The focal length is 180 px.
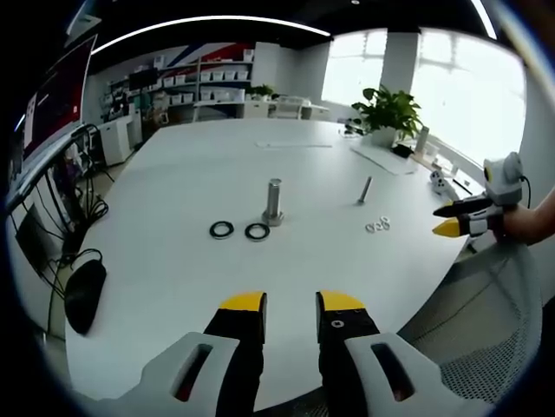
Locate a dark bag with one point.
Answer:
[84, 294]

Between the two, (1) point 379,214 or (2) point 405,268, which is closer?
(2) point 405,268

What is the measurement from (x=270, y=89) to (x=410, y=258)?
11.331 ft

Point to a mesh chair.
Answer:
(486,339)

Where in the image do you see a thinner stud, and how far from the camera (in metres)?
(365,189), 0.339 metres

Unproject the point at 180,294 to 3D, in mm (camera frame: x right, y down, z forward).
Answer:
(-121, 92, 165)

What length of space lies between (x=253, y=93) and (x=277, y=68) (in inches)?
84.82

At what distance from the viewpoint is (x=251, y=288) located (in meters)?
0.188

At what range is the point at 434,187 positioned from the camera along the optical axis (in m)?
0.519

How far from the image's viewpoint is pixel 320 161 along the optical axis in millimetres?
525

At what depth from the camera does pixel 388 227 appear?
0.308m

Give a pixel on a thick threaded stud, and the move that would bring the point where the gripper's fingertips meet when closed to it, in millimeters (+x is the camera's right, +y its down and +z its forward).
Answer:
(274, 201), offset (-18, -65, 131)

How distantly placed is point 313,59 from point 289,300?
5244 millimetres

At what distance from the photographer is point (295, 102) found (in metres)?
2.778

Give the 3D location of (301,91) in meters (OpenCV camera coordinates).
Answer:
(0.336, -3.250, 4.230)

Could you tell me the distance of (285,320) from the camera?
163 millimetres

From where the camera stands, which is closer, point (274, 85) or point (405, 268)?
point (405, 268)

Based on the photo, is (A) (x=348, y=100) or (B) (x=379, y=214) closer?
(B) (x=379, y=214)

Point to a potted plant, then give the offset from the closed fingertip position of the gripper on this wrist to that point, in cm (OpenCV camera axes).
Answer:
(386, 114), offset (52.8, -57.4, 66.6)

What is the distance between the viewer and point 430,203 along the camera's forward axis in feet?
1.395

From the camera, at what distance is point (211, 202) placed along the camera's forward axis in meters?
0.303

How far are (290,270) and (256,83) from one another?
210.51 inches
